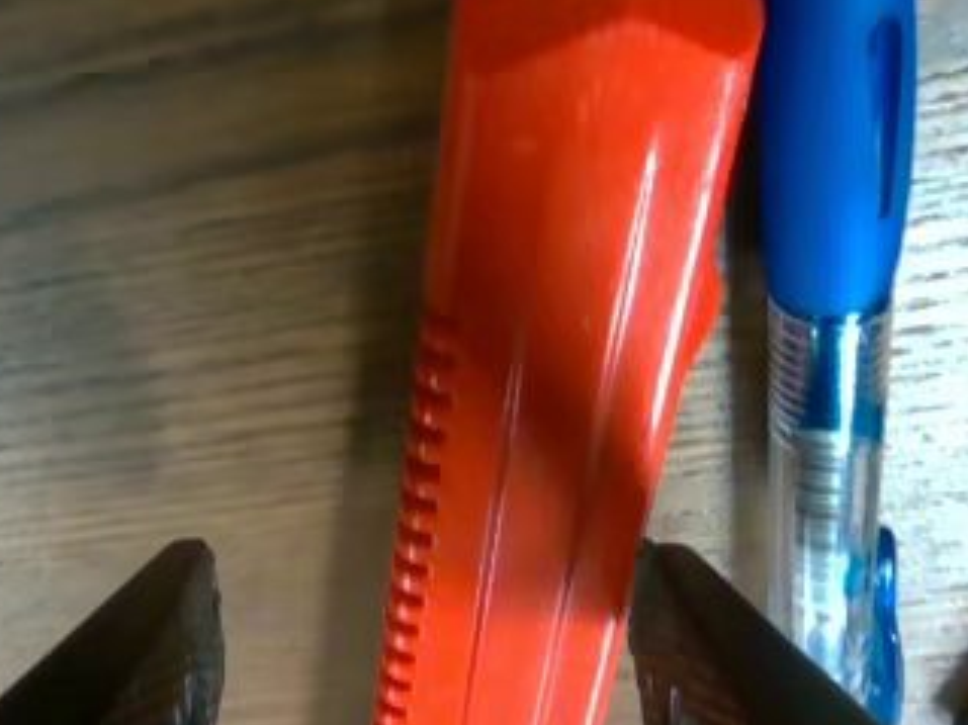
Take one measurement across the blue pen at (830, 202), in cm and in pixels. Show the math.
Actual span ≈ 1.1 cm
Edges: (763, 200), (906, 205)
Span in the image = √((906 - 763)² + (205 - 200)²) = 143 px
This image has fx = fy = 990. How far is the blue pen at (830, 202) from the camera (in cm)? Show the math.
Depth = focal length × actual span / span in the image = 990 × 1.1 / 143 = 7.6 cm
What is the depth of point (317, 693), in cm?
12.3
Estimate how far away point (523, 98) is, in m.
0.08
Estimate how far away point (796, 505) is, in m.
0.10
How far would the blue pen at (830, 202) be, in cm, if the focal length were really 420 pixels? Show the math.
Depth = focal length × actual span / span in the image = 420 × 1.1 / 143 = 3.2 cm
